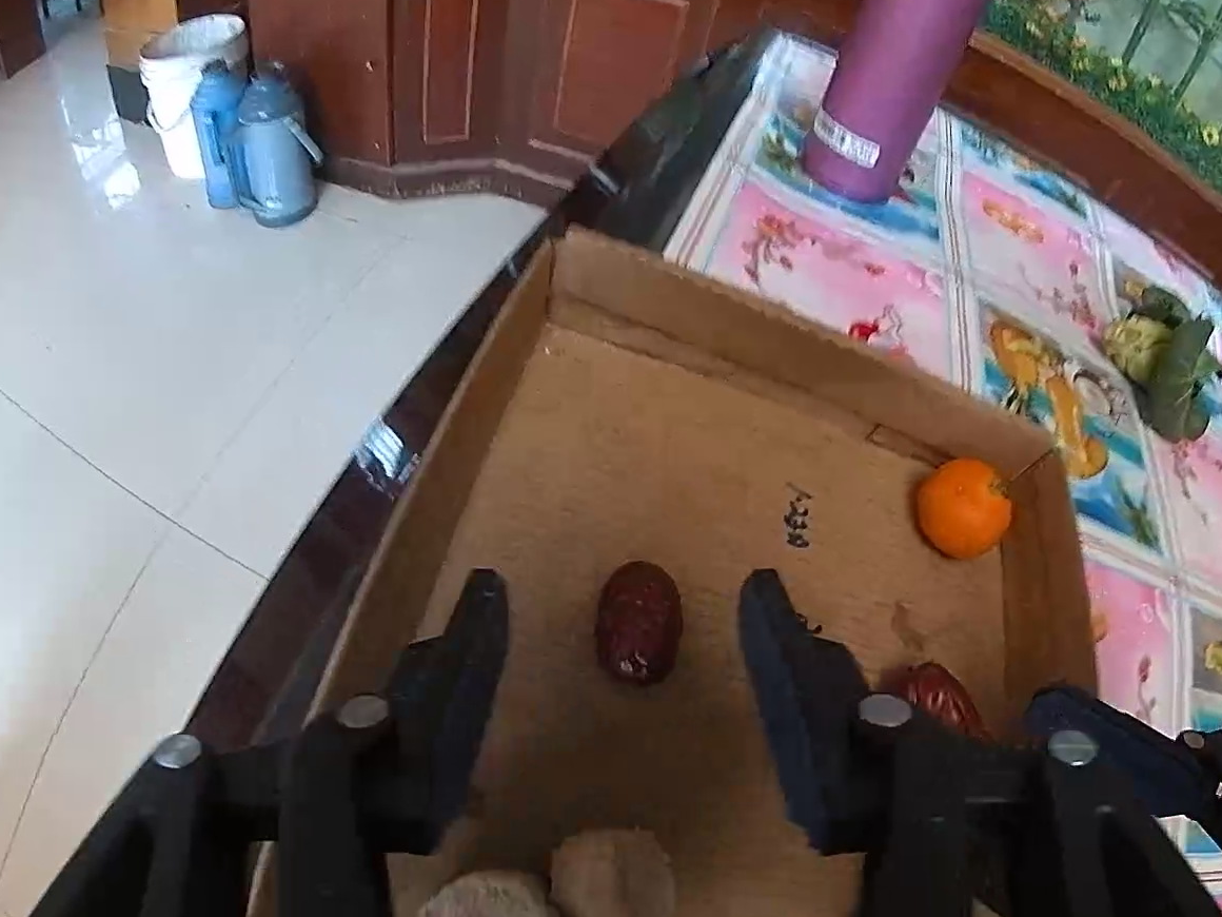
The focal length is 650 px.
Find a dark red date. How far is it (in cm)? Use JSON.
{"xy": [639, 621], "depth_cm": 15.0}
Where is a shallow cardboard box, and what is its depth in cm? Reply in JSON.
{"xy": [713, 329], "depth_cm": 21.3}
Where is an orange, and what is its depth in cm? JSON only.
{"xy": [963, 508], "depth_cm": 19.3}
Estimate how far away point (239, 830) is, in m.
0.063
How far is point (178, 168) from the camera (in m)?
1.312
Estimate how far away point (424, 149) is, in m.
1.336
